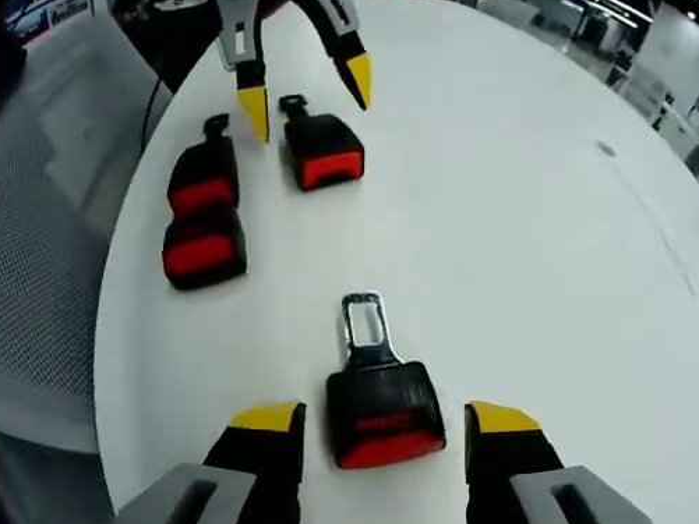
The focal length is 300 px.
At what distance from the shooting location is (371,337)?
167mm

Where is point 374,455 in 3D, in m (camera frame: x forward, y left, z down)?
(0.118, -0.010, 0.091)

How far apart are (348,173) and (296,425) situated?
0.181m

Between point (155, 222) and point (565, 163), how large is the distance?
0.439 m

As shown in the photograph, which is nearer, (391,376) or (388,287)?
(391,376)

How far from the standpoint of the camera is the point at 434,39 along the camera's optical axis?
501 millimetres

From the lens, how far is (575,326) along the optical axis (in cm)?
17.0

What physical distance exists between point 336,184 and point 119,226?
20.3cm

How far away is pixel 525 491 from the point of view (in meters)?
0.045

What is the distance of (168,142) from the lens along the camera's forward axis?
0.877 feet

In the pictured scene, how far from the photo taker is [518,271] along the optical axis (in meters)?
0.195

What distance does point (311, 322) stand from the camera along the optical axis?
17.2 centimetres

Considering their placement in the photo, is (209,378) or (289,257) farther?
(289,257)

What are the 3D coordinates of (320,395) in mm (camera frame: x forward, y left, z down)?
(150, 17, 73)

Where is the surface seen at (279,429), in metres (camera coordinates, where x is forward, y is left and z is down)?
(0.083, 0.023, 0.054)

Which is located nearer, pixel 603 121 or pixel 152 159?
pixel 152 159

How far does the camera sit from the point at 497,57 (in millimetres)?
481

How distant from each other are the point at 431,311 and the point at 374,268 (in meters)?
0.046

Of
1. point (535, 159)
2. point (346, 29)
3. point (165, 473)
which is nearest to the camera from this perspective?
point (165, 473)

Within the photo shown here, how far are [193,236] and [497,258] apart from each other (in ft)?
0.683

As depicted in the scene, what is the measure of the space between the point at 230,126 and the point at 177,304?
7.96 inches

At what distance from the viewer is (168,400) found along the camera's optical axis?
141 millimetres

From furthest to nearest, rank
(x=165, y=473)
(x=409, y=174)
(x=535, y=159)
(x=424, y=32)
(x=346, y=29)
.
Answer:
(x=424, y=32), (x=535, y=159), (x=409, y=174), (x=346, y=29), (x=165, y=473)
